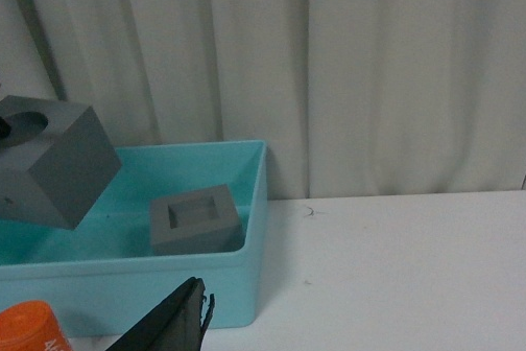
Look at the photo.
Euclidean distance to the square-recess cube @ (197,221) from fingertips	373 millimeters
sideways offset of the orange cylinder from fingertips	left 232 millimeters
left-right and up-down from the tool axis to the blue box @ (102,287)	left 206 millimeters / down 193 millimeters
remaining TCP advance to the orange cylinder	134 millimeters
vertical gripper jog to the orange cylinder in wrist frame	down 193 millimeters
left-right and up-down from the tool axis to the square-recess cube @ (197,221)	left 143 millimeters / down 185 millimeters
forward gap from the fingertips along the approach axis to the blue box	198 millimeters
